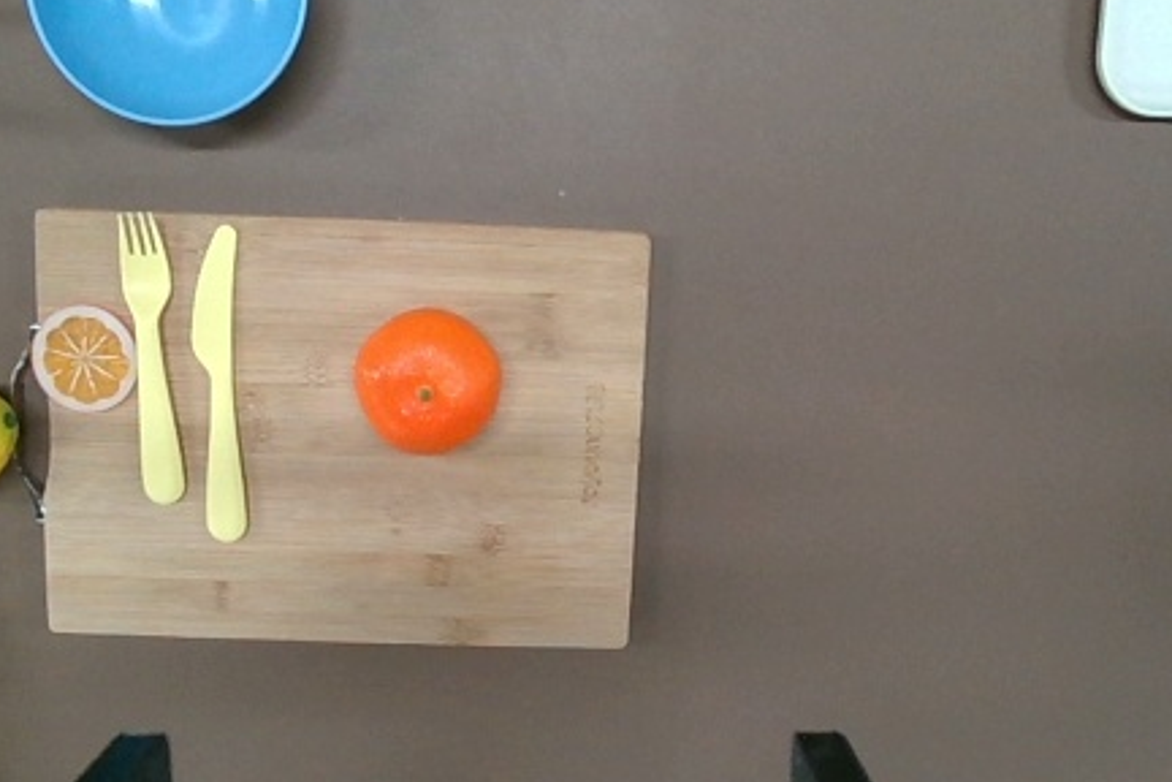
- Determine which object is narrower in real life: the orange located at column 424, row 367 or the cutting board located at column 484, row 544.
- The orange
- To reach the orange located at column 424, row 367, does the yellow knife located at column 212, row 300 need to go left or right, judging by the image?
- Right
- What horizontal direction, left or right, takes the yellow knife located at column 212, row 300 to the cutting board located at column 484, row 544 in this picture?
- Right
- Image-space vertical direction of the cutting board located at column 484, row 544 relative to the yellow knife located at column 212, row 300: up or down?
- Down
